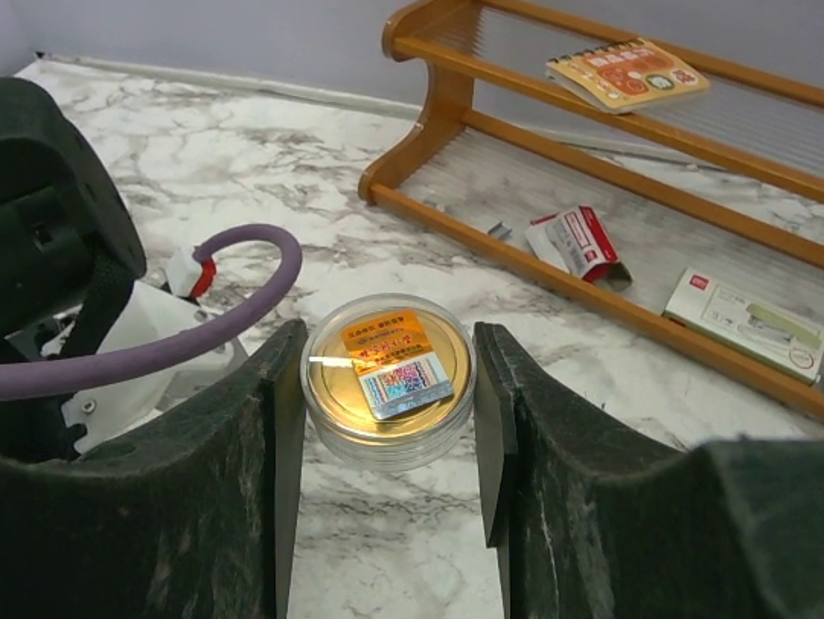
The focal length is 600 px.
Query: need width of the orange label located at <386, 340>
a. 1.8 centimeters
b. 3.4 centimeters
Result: a.
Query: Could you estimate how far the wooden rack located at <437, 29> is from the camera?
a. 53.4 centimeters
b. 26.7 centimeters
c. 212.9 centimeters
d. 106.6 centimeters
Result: a.
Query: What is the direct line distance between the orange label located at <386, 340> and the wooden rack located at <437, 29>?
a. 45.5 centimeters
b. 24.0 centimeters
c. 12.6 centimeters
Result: a.
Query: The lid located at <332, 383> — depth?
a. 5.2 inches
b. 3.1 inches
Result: a.
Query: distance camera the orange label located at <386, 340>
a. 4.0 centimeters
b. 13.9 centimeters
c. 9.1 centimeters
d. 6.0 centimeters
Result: b.
